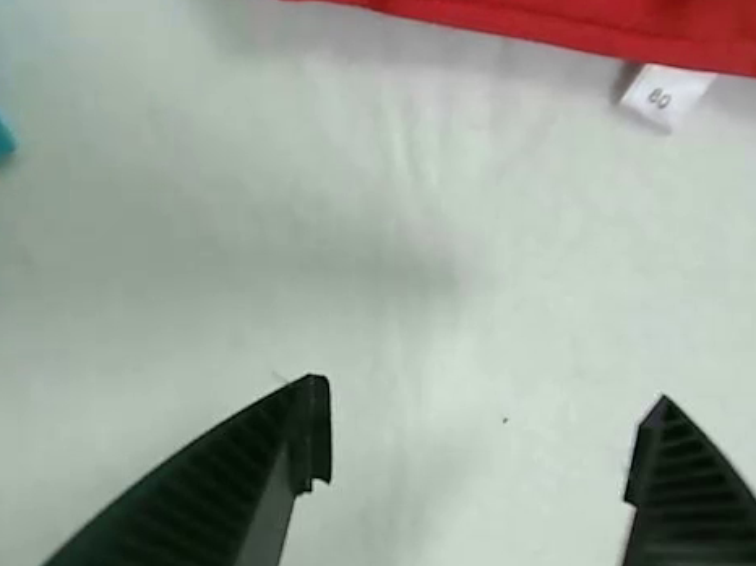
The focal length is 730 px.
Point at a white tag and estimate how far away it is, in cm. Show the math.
Pixel: (659, 98)
Edge pixels: (632, 71), (693, 104)
Apparent span = sqrt((693 - 632)^2 + (104 - 71)^2) = 69 px
Real span ≈ 1.4 cm
Distance from the camera = focal length * real span / apparent span = 730 * 1.4 / 69 = 14.8 cm
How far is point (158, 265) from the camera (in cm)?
15.1
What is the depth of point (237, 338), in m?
0.155
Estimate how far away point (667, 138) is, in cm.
15.1
